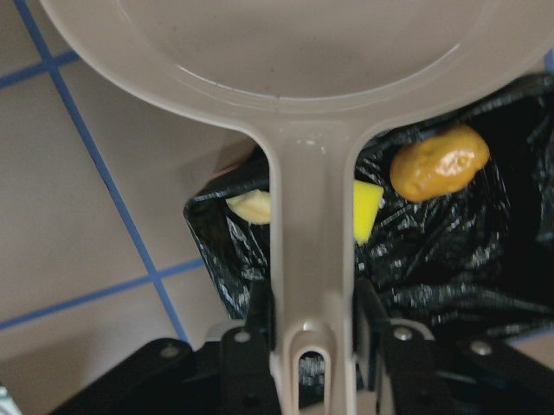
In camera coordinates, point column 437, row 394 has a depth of 0.08 m.
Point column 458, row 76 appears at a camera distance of 0.18 m.
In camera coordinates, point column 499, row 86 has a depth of 0.15 m.
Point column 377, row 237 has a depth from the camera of 0.43 m.
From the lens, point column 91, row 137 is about 0.42 m away.
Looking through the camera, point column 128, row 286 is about 0.49 m away.
